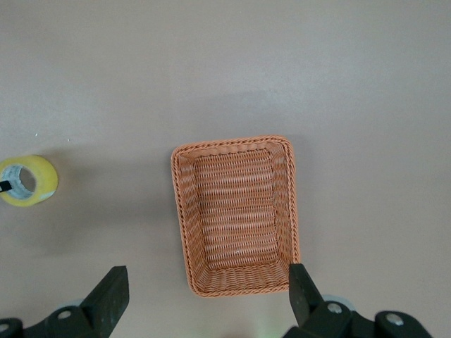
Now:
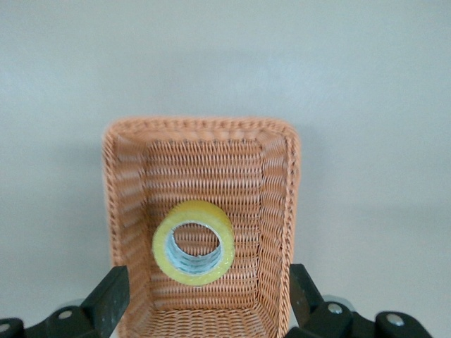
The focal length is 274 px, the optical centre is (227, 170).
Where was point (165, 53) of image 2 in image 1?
[201, 99]
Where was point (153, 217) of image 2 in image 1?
[203, 205]
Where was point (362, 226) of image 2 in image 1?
[344, 197]
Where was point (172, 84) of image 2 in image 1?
[207, 118]
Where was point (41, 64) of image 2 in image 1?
[123, 115]
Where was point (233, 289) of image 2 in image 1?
[261, 250]
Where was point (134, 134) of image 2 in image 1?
[188, 153]
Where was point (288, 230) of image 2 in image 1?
[292, 203]
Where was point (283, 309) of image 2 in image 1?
[295, 256]
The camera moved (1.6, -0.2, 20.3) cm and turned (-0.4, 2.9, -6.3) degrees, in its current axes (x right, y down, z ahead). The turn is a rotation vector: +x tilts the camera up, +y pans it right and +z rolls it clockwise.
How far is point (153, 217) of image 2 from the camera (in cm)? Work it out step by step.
Match in image 1: (203, 205)
Lens distortion: small
Corrected for the turn = (203, 205) rotated by (0.4, -2.9, 6.3) degrees = (185, 200)
Shift in x = 185 - 153 = 32 px
Pixels from centre = 185 - 227 = -42 px
Depth = (focal length × move right - pixels from centre × move ahead) / shift = (274 × 1.6 - (-42) × 20.3) / 32 = (438.4 - (-852.6)) / 32 = 1291 / 32 = 40.3 cm
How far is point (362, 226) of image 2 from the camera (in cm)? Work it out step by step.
Match in image 1: (344, 197)
Lens distortion: small
Corrected for the turn = (344, 197) rotated by (0.4, -2.9, 6.3) degrees = (324, 206)
Shift in x = 324 - 362 = -38 px
Pixels from centre = 324 - 227 = 97 px
Depth = (focal length × move right - pixels from centre × move ahead) / shift = (274 × 1.6 - 97 × 20.3) / (-38) = (438.4 - 1969.1) / (-38) = -1530.7 / (-38) = 40.3 cm
